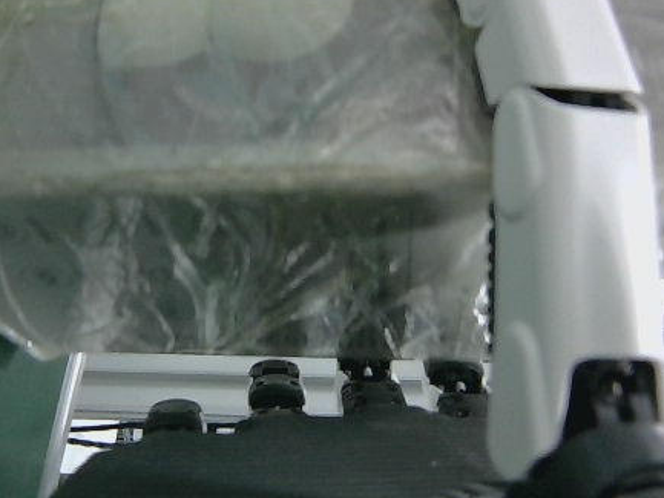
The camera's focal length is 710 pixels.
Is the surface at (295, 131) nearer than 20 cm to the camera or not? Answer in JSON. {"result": true}
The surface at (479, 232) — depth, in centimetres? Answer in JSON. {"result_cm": 12.1}
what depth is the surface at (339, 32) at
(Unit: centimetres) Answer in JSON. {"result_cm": 12.4}
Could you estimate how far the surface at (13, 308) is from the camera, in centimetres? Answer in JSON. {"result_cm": 15.8}
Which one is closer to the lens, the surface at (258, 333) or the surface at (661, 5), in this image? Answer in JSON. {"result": "surface at (661, 5)"}
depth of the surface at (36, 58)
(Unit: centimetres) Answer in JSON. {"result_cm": 12.8}
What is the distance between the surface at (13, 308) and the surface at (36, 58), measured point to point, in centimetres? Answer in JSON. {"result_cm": 6.0}
